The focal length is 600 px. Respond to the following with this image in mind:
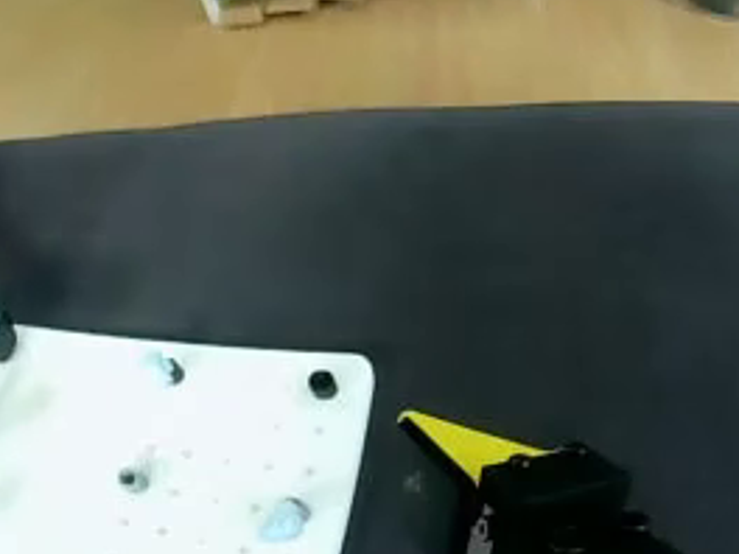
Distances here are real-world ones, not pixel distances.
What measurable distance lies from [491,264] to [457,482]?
229mm

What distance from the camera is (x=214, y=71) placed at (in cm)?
175.5

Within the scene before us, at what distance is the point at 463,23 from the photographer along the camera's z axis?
168.8cm

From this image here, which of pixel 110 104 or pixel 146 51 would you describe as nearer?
pixel 110 104

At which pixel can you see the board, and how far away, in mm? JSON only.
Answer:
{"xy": [188, 544], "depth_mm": 241}

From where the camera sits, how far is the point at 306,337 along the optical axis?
0.303 meters

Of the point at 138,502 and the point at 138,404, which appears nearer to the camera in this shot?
the point at 138,502

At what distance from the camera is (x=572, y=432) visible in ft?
0.829

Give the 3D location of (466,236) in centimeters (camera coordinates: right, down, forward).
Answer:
(5.3, -2.1, 32.2)

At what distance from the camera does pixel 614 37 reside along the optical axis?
154.7 cm

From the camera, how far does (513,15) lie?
1679 mm

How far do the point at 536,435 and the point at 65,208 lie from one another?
0.349 m

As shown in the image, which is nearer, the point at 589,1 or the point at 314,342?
the point at 314,342

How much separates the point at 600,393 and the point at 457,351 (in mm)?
74

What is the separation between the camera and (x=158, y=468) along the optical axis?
0.265 m

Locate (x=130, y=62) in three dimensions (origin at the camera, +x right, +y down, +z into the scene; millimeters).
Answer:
(-821, -760, 1870)

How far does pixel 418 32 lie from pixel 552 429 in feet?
5.408

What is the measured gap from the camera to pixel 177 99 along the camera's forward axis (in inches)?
66.87
